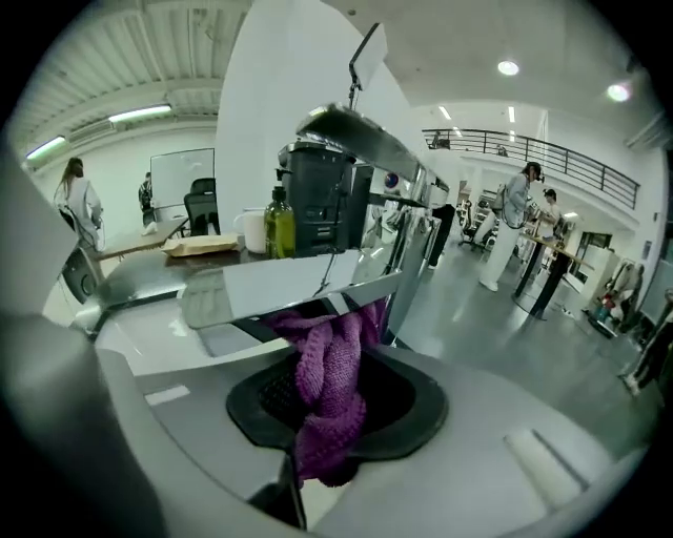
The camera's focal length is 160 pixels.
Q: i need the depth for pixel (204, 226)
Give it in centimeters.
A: 154.1 centimeters
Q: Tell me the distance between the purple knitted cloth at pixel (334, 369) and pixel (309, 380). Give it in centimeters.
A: 1.7 centimeters
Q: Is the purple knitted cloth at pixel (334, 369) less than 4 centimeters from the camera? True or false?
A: False
